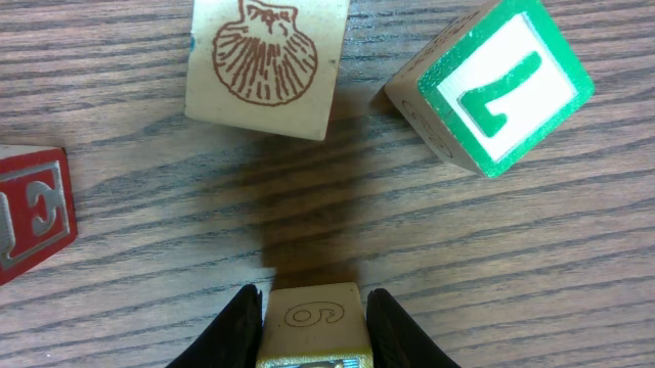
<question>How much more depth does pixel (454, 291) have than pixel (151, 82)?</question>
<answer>2.2 centimetres</answer>
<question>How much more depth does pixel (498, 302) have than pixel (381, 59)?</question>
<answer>2.1 centimetres</answer>
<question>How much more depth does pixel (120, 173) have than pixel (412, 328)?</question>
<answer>3.1 centimetres</answer>
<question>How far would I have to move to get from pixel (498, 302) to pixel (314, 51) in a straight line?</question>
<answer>10.7 centimetres</answer>
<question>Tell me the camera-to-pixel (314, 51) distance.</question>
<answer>6.6 centimetres</answer>
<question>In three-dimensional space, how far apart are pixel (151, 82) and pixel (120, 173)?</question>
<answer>2.9 centimetres</answer>
